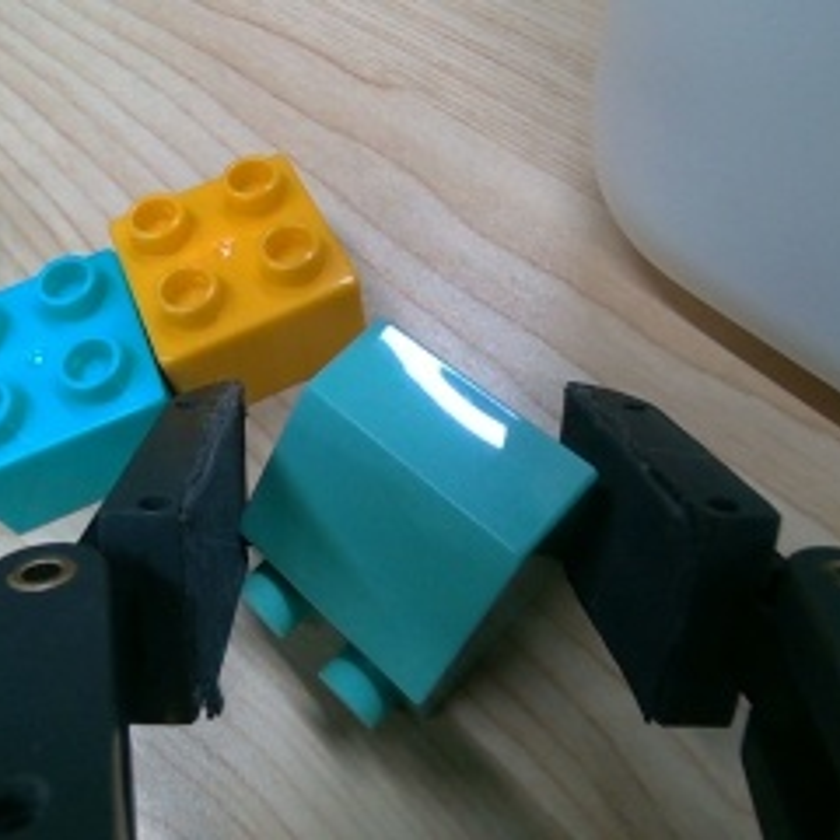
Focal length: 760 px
### Is it correct to say that the teal brick located at (x=407, y=509) sits nearer to the camera than the orange brick located at (x=239, y=264)? Answer in JSON.
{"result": "yes"}

### Sweeping a vertical line from the image's left edge toward its right, would it reach the orange brick located at (x=239, y=264) before the blue brick located at (x=29, y=376)? Answer in JSON.
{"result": "no"}

### Sliding the teal brick located at (x=407, y=509) straight sideways in the image until it meets the blue brick located at (x=29, y=376), which direction would it travel: right or left? Answer in JSON.
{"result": "left"}

### Does nudging the orange brick located at (x=239, y=264) toward the left edge of the picture mean closing in on the teal brick located at (x=407, y=509) sideways? Answer in JSON.
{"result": "no"}

### When painting this scene from back to front, would the orange brick located at (x=239, y=264) be painted after the teal brick located at (x=407, y=509)? Answer in JSON.
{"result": "no"}

